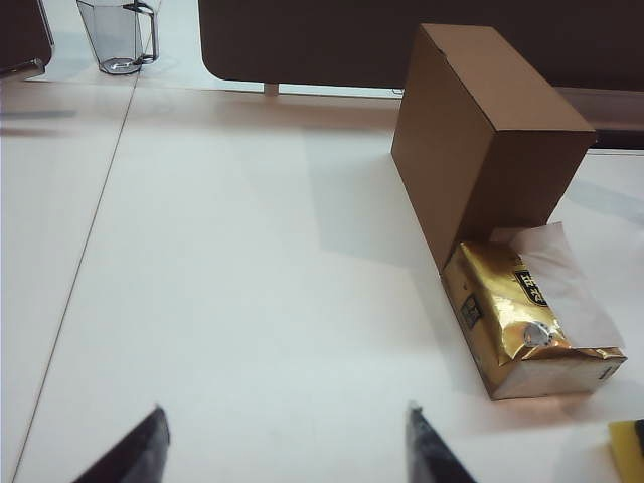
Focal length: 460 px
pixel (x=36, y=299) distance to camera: 0.406 m
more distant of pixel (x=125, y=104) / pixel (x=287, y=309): pixel (x=125, y=104)
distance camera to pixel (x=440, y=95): 0.472 m
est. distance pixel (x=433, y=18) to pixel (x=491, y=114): 0.355 m
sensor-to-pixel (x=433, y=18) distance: 0.665 m
